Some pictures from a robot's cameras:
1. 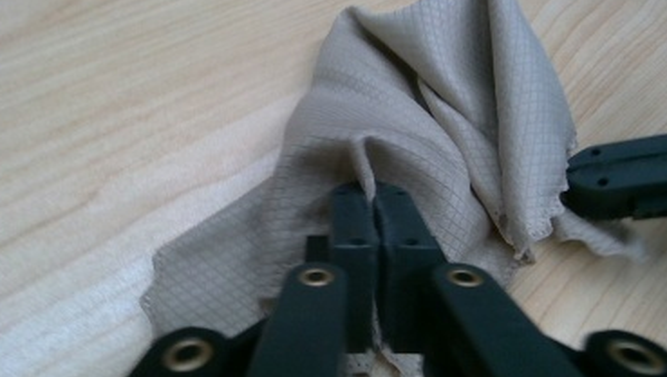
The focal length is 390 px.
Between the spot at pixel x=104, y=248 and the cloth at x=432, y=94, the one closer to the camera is the spot at pixel x=104, y=248.
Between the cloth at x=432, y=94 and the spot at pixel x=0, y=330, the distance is 0.151 meters.
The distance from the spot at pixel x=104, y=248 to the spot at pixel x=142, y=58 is 0.081 meters.
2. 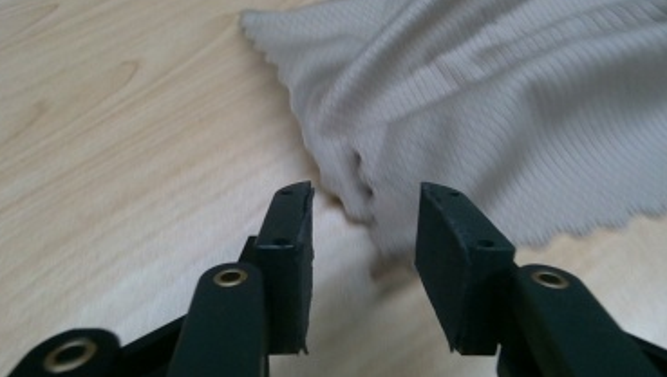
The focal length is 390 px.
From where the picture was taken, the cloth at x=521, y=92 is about 0.141 meters away.
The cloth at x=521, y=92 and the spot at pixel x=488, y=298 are 0.094 meters apart.
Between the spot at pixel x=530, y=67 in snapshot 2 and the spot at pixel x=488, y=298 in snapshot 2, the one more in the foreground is the spot at pixel x=488, y=298 in snapshot 2.
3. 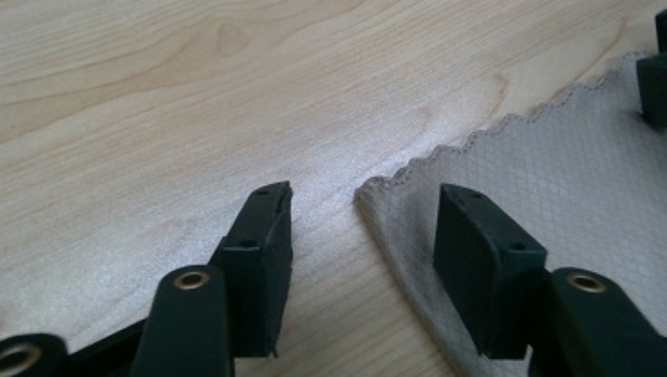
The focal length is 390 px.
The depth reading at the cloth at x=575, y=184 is 0.126 meters.
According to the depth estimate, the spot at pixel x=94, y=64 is 0.131 meters from the camera.
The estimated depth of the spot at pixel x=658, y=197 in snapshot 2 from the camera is 0.138 meters.
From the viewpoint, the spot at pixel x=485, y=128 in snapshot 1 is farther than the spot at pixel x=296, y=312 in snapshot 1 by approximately 0.076 meters.
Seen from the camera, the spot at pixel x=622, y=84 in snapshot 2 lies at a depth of 0.154 meters.
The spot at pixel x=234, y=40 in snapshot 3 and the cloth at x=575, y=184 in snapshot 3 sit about 0.125 meters from each other.
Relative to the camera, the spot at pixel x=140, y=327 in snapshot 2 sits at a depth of 0.121 meters.
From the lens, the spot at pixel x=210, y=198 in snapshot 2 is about 0.142 meters away.
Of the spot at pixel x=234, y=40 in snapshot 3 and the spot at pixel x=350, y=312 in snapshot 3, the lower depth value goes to the spot at pixel x=350, y=312 in snapshot 3.
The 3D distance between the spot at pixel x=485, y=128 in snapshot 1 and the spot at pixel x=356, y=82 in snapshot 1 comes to 0.048 meters.
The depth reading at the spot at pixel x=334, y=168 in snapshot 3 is 0.122 meters.
